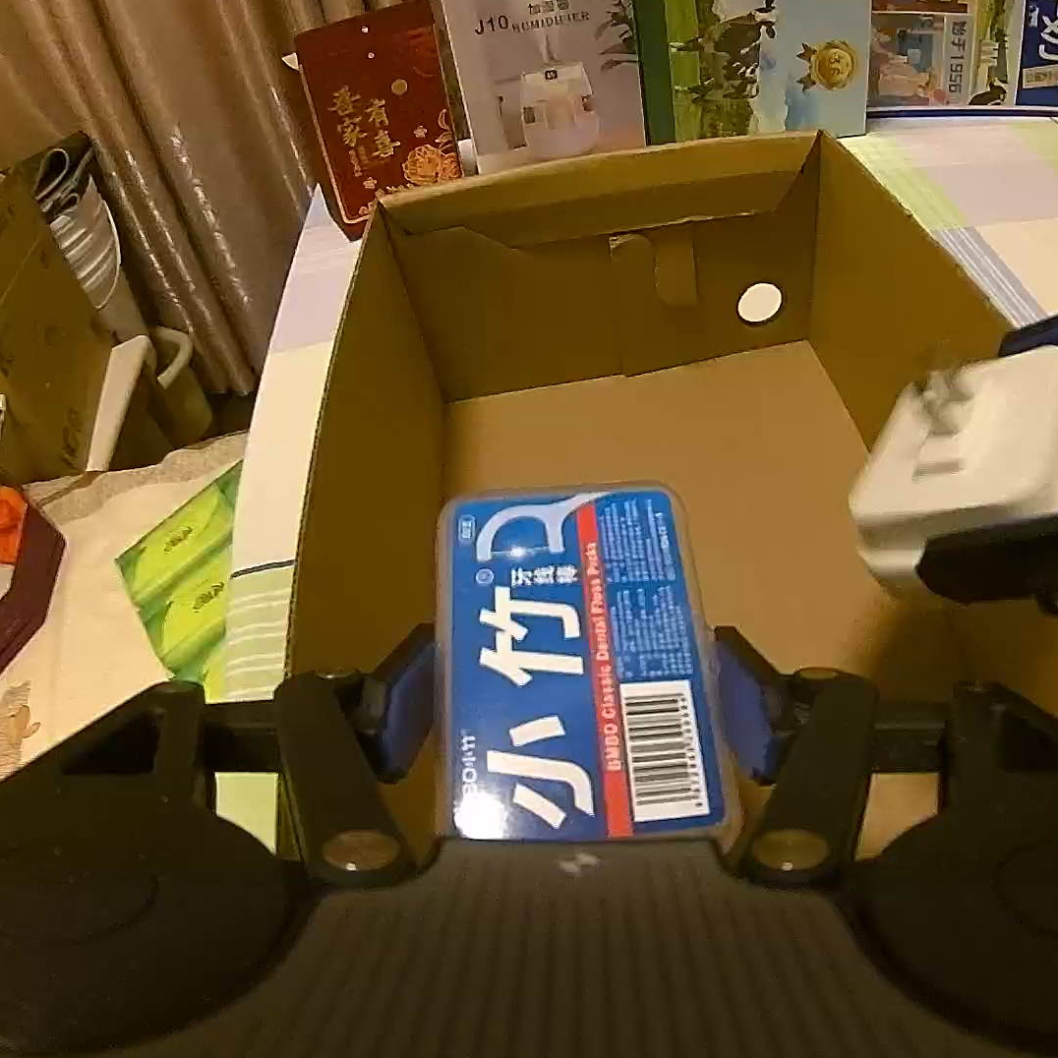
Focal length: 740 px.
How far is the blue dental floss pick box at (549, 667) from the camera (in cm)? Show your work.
Actual size ~ 5.1 cm
Opposite edges: (441, 673), (718, 659)
Size in the image = sqrt((718 - 441)**2 + (673 - 659)**2) = 277 px
Depth = focal length * actual size / size in the image = 740 * 5.1 / 277 = 13.6 cm
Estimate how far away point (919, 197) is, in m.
0.494
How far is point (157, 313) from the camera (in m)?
1.442
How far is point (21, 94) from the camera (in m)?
1.072
